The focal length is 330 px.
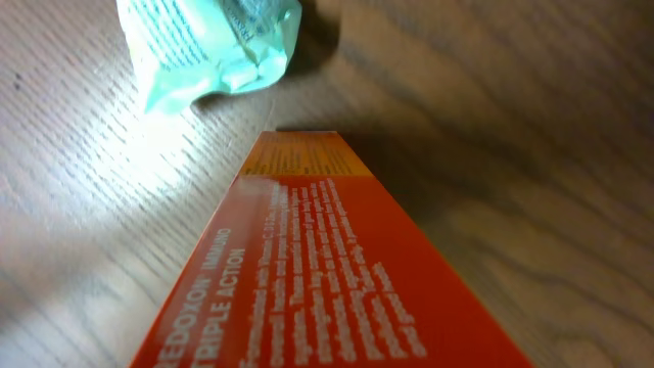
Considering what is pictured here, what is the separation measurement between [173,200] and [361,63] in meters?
0.12

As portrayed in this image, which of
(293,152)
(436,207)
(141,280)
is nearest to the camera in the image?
(293,152)

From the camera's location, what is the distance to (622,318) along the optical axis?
0.17m

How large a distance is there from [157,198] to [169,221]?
0.045 feet

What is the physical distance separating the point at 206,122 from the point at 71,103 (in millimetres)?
72

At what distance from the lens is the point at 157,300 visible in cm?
19.8

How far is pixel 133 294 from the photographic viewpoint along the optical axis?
0.20 metres

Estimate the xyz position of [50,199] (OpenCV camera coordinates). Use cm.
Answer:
(-15.4, 1.0, 18.5)

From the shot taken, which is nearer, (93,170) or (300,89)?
(300,89)

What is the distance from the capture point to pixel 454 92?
14.9cm

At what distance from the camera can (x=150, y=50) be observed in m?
0.12

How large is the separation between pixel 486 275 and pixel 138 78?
0.19 meters

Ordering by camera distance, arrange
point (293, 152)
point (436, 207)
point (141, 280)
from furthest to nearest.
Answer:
point (141, 280) → point (436, 207) → point (293, 152)

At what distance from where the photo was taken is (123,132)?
0.558 ft

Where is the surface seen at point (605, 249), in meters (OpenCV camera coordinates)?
(0.140, 0.034, 0.163)

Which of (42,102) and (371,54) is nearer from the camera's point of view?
(371,54)

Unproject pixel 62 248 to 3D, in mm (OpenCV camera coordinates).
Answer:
(-155, 39, 194)

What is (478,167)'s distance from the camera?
0.517 ft

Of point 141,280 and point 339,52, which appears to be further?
point 141,280

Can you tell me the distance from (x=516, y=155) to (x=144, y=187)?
189mm

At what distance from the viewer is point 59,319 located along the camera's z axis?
0.690 feet

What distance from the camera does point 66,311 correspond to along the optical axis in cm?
20.8

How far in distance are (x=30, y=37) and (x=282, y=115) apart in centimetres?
12.9
